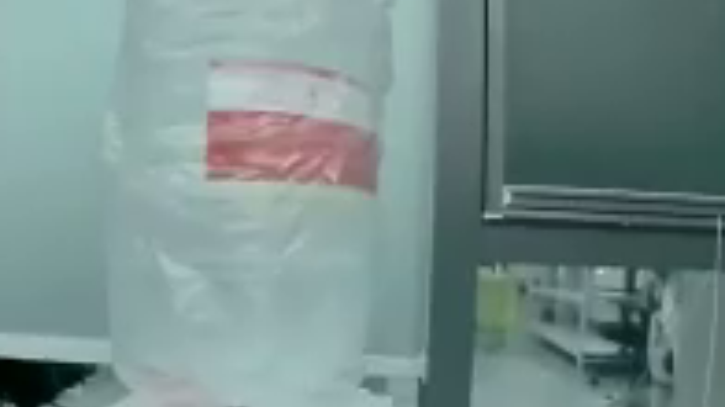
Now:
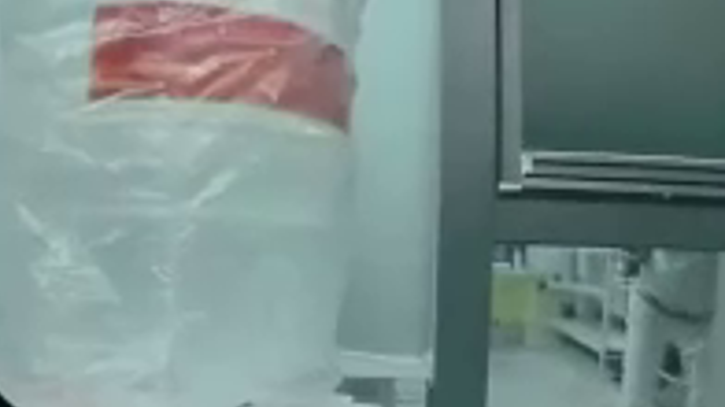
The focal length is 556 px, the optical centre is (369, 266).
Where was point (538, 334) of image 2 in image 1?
[518, 338]
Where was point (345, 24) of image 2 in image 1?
[377, 112]
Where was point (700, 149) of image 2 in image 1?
[661, 180]
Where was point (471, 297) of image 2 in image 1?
[459, 307]
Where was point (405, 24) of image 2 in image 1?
[406, 70]
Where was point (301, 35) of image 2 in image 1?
[352, 131]
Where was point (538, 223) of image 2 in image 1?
[518, 246]
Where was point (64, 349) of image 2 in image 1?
[185, 353]
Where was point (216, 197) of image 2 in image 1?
[297, 250]
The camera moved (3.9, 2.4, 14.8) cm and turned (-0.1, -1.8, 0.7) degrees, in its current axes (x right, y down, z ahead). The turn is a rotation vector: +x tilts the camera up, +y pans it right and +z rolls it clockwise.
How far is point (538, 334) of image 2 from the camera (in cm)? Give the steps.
Match in image 1: (518, 338)
Lens distortion: small
Without the rotation = (518, 338) rotated by (0.1, 1.8, -0.7) degrees = (538, 336)
Disparity in y = 336 - 334 = 2 px, too small to triangulate
Depth ~ 108.5 cm
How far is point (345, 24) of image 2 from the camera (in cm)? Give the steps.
Match in image 1: (377, 112)
Lens distortion: too large to triangulate
Depth ~ 36.7 cm
